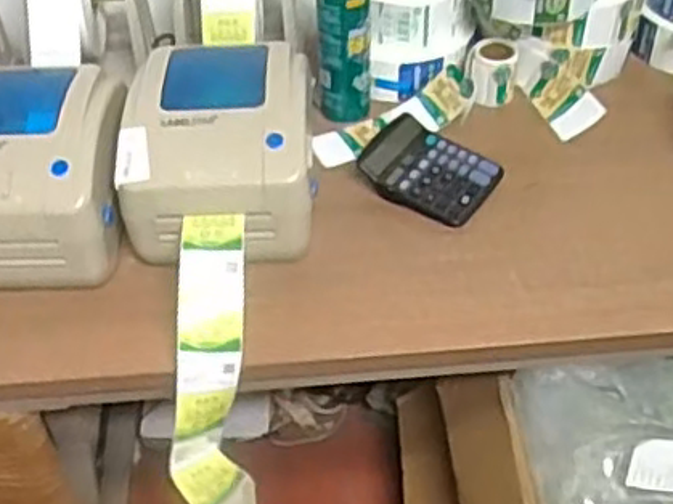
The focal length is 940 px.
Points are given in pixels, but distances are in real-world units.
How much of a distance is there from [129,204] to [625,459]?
2.280 ft

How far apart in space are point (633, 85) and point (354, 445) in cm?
86.1

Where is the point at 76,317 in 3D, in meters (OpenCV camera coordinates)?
(-0.284, 0.071, 1.011)

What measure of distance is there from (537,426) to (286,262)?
0.44 m

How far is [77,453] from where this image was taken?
1.42 meters

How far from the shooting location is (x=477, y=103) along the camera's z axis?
4.088 ft

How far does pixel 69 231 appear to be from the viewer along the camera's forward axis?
0.93 metres

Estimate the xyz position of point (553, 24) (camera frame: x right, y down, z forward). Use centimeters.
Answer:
(27.2, -28.6, 119.7)

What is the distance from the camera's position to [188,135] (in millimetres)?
972

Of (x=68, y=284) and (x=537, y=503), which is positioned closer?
(x=68, y=284)

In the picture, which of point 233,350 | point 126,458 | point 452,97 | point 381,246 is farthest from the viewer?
point 126,458

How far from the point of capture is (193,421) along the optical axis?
3.107 ft

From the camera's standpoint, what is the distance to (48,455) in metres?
1.07

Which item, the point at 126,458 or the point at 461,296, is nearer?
the point at 461,296

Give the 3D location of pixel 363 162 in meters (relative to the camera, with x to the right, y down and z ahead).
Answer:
(0.033, -0.107, 1.134)

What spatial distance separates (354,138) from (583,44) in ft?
1.04

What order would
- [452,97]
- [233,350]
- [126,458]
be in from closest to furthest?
1. [233,350]
2. [452,97]
3. [126,458]

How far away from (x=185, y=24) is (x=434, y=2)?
32.8 cm

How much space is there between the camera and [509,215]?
1124mm

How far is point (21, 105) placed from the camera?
1093mm

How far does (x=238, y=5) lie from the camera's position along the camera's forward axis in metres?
1.15

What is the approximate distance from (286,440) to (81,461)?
477mm
